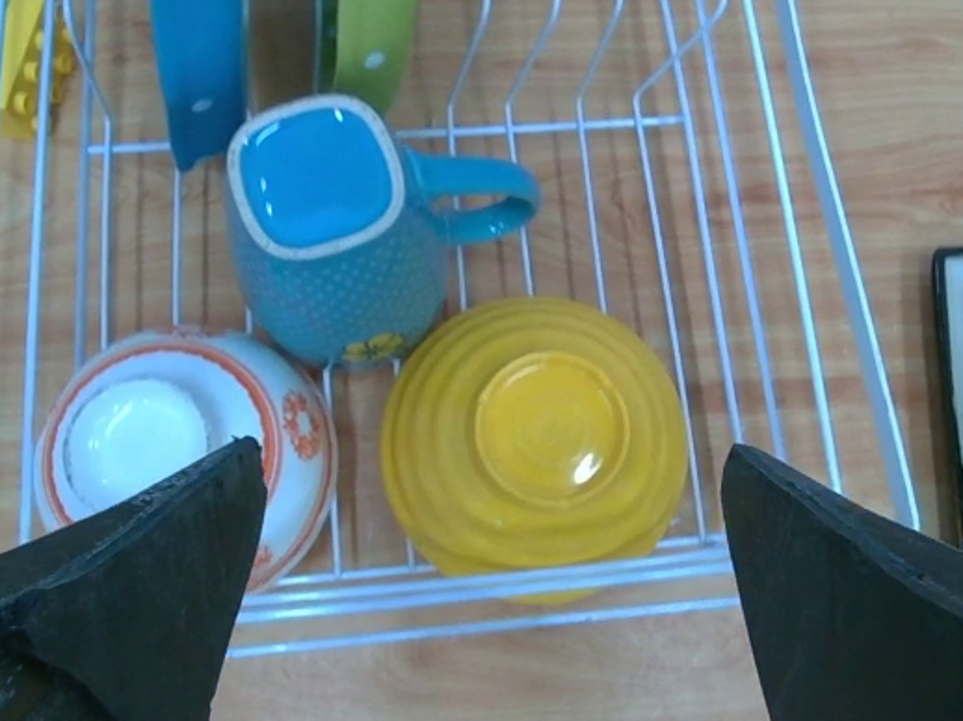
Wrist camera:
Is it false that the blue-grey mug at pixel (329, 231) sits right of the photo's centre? Yes
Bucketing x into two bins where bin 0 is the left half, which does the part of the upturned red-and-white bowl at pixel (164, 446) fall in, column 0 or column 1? Column 0
